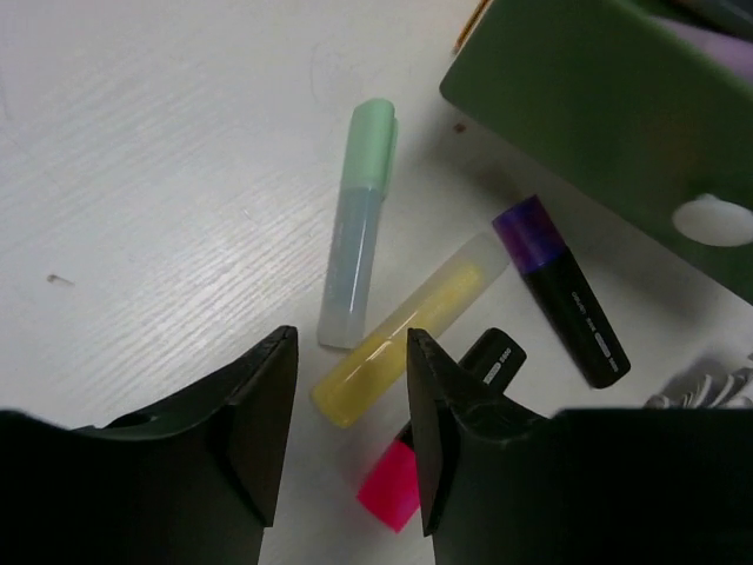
[request] In order to align with the pink highlighter at 388,493, should the arm translate left or right?
[reply] right
